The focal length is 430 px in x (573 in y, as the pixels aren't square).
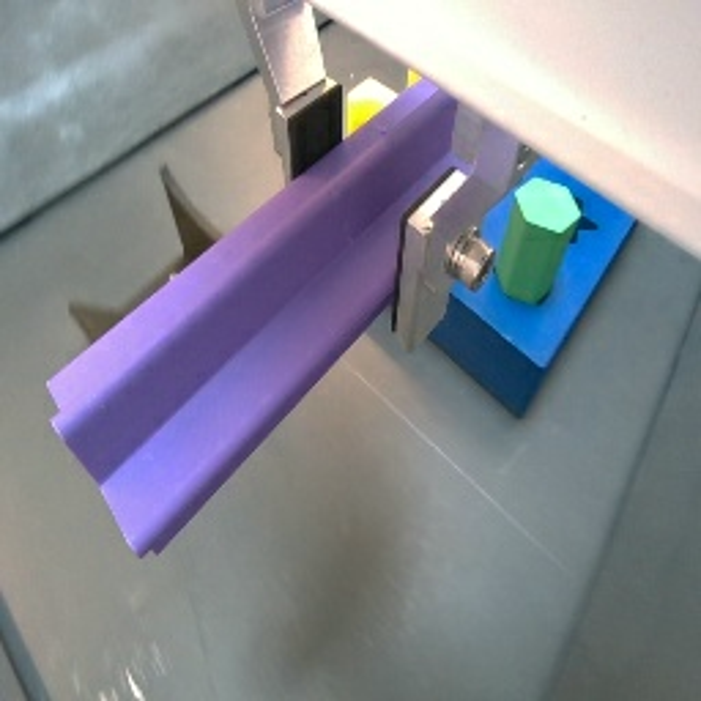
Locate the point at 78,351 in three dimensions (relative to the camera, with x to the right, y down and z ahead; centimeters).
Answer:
(-21.9, 0.1, 35.0)

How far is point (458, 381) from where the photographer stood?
0.33 m

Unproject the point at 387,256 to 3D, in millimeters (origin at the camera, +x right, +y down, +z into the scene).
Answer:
(14, -22, 134)

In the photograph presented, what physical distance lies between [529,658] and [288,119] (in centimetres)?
25.2

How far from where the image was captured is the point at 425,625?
0.25 meters

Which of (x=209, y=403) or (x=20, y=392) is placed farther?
(x=20, y=392)

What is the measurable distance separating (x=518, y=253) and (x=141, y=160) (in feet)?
1.32

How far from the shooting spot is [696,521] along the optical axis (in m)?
0.24

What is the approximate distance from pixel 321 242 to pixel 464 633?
209 mm

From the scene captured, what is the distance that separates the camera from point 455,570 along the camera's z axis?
0.27 metres

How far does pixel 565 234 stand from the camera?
267 millimetres

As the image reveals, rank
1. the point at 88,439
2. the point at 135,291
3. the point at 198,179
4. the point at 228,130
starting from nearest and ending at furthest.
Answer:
the point at 88,439
the point at 135,291
the point at 198,179
the point at 228,130

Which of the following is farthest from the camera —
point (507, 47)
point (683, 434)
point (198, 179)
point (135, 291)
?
point (198, 179)

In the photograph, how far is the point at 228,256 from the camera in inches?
4.50

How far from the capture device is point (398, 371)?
1.105 ft

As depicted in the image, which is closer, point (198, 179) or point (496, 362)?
point (496, 362)

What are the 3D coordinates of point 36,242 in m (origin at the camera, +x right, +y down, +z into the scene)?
(-0.297, -0.079, 0.411)

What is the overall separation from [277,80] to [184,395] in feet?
0.24

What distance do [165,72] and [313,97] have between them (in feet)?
1.47

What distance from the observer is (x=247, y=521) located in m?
0.28

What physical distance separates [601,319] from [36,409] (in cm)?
45.8

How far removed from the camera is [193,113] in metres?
0.51

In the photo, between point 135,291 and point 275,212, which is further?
point 135,291
